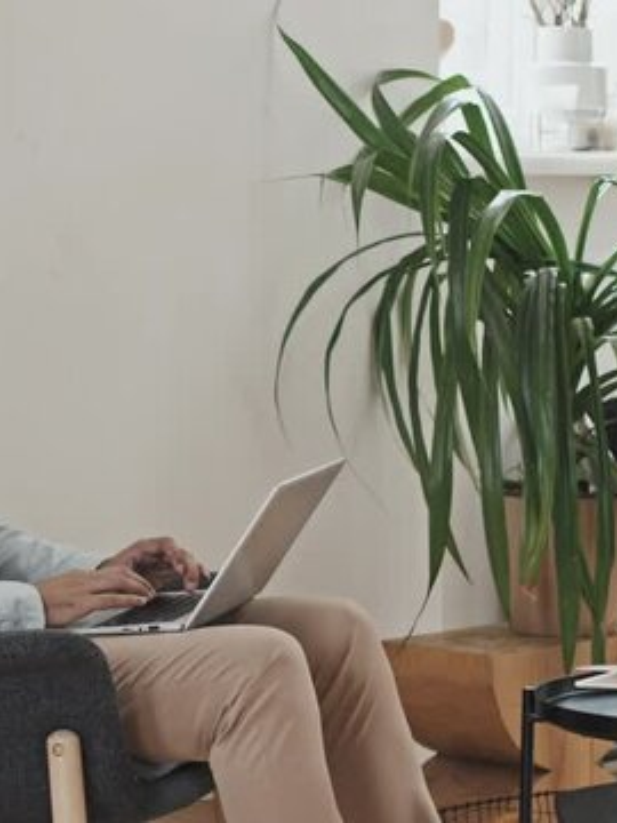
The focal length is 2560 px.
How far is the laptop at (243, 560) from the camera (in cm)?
340.8
